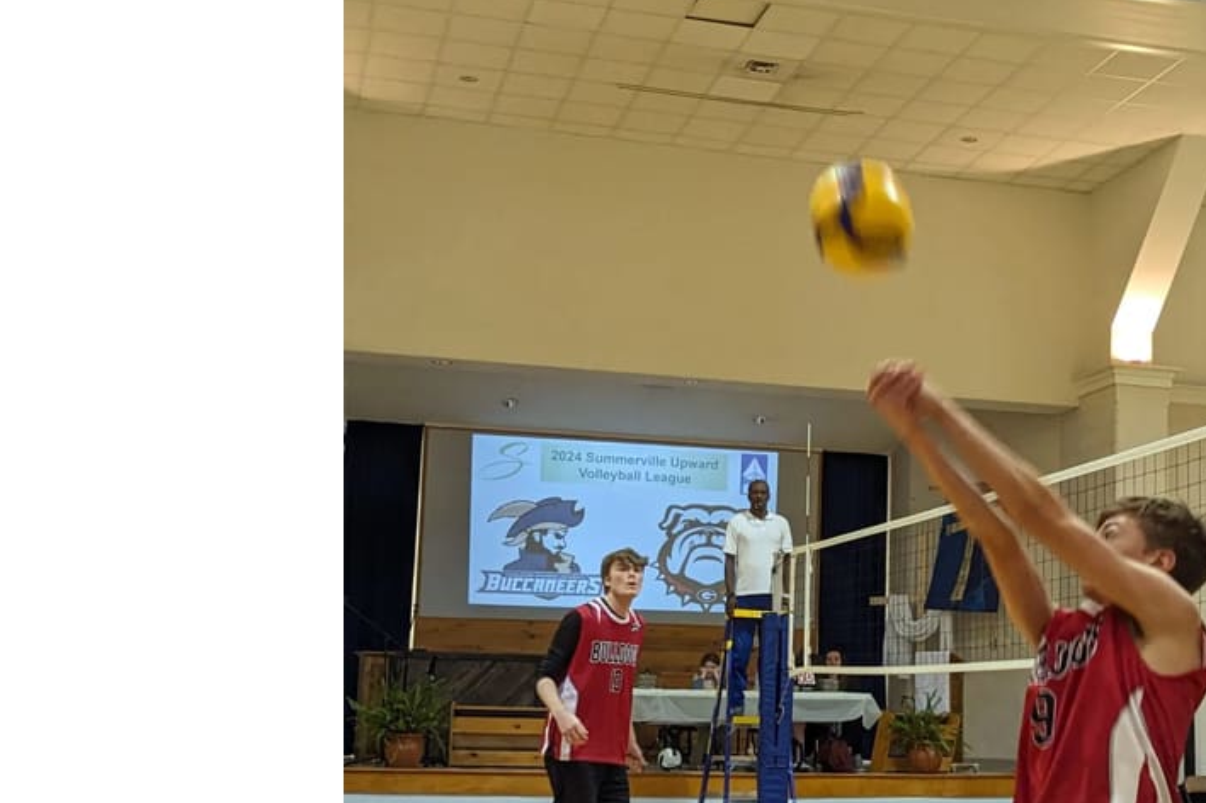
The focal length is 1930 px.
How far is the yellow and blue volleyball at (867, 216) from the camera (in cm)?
279.1
